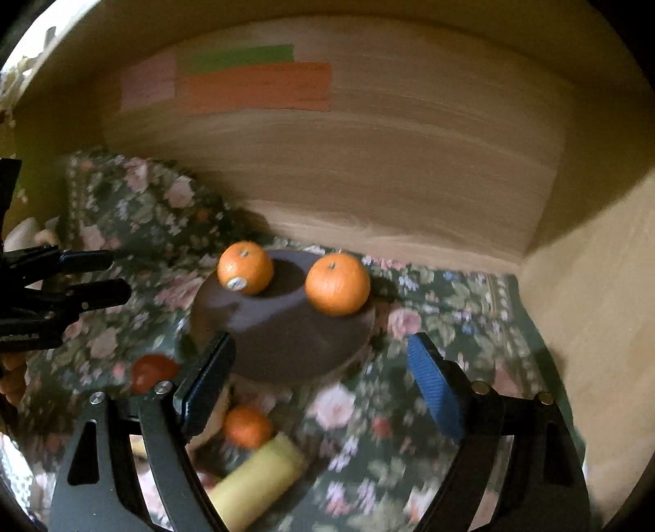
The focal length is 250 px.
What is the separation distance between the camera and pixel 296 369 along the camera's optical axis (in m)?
0.209

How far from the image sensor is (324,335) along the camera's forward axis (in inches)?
9.74

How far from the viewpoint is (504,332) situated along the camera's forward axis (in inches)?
10.15

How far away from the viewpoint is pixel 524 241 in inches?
10.98

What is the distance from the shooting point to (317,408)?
190 millimetres

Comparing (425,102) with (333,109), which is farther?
(333,109)

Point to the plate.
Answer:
(283,340)

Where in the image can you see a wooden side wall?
[594,327]

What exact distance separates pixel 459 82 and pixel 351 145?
159 mm

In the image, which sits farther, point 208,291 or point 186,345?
point 208,291

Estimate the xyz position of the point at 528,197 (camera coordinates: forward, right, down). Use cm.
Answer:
(24.2, 27.7, -9.8)

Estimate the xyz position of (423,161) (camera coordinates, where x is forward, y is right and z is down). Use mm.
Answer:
(266, 124, -132)

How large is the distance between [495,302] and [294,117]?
0.352 metres

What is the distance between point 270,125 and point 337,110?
89mm

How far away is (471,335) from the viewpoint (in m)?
0.255

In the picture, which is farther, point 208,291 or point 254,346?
point 208,291

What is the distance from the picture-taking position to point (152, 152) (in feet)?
1.096

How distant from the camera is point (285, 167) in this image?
1.034 feet

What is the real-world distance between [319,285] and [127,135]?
1.490 feet
